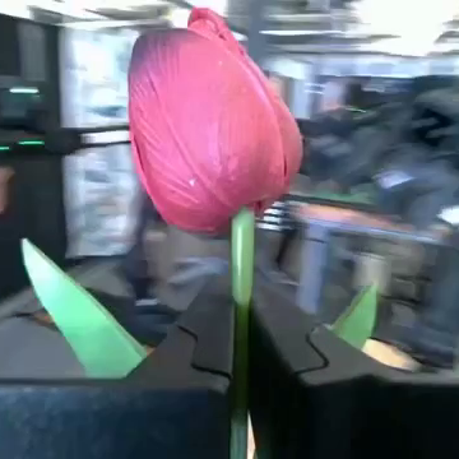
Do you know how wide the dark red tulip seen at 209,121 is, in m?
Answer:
To fit around the dark red tulip seen at 209,121, the fingers should spread 0.034 m.
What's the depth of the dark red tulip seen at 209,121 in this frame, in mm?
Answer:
From the viewpoint of this photo, the dark red tulip seen at 209,121 is 84 mm away.
